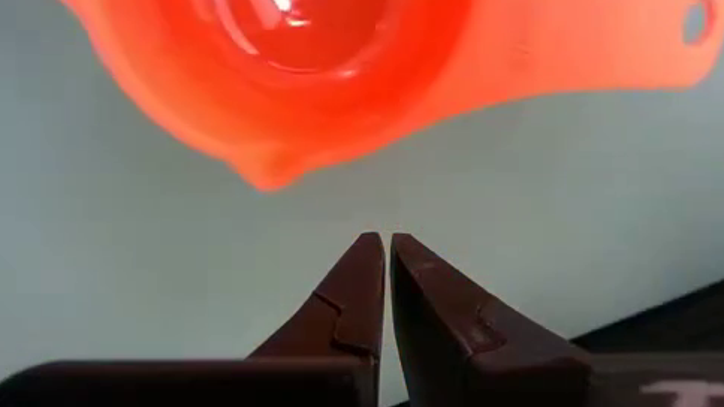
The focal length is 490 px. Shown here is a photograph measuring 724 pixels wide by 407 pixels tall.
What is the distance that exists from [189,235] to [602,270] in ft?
0.495

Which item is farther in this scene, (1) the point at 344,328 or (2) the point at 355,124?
(2) the point at 355,124

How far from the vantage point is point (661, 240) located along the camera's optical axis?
17.4 cm

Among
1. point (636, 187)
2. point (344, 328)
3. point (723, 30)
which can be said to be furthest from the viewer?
point (636, 187)

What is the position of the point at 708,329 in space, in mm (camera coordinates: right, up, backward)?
(123, -45, -177)

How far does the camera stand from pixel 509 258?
7.00 inches

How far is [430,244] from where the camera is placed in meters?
0.176

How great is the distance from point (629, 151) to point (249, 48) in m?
0.129

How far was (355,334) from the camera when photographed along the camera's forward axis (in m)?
0.064

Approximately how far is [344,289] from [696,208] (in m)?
0.150

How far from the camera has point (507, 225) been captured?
17.3 cm

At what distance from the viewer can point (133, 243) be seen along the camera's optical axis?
0.583 ft

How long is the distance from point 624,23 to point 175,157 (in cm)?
15.1

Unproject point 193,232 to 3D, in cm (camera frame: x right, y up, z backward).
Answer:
(-6.2, -1.0, -17.6)

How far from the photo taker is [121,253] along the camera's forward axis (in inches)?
7.06

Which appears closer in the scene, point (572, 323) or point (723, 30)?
point (723, 30)

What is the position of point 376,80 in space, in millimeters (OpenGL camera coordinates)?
(4, 40, -154)

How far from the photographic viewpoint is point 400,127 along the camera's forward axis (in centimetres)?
15.9

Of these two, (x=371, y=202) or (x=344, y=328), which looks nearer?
(x=344, y=328)

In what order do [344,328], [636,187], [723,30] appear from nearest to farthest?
[344,328] < [723,30] < [636,187]

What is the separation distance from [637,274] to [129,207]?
0.610 feet

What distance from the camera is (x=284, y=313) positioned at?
0.188m

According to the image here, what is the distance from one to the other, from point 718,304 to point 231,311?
0.580ft
